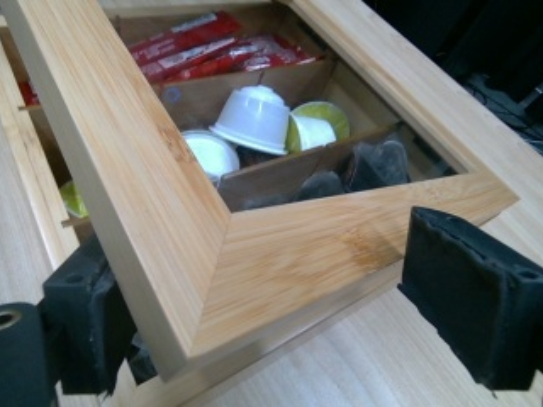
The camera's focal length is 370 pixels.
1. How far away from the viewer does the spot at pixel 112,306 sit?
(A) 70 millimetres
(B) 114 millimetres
A
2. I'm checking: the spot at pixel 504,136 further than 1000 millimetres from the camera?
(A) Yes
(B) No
B
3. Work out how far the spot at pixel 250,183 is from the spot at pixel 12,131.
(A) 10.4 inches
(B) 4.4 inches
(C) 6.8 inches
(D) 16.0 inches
B
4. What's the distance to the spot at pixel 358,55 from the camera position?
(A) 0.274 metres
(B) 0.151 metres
A
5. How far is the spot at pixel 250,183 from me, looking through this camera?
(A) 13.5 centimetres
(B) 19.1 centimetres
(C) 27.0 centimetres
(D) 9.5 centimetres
B
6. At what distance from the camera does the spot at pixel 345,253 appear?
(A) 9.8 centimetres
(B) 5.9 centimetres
A
